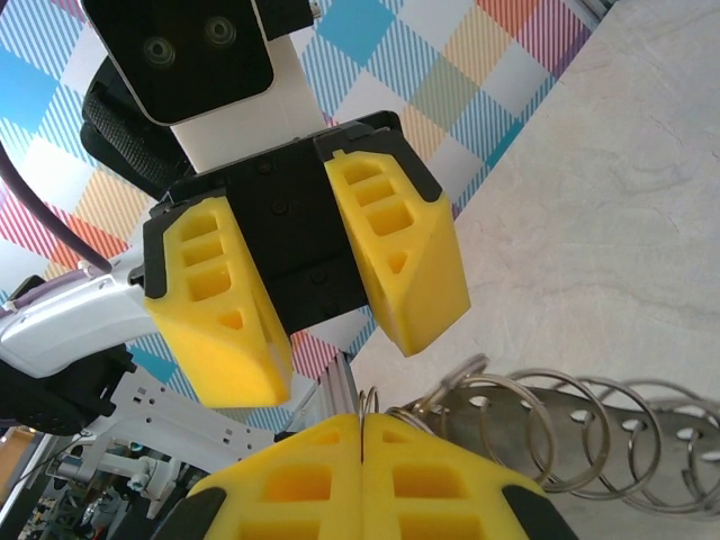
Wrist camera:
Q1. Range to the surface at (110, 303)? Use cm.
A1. 29.2 cm

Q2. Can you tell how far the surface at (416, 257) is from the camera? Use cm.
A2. 9.7 cm

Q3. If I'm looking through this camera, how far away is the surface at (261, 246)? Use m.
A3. 0.156 m

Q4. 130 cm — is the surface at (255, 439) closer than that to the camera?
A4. Yes

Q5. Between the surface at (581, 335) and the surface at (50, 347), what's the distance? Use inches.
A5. 17.8 in

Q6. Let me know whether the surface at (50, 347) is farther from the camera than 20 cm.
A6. Yes

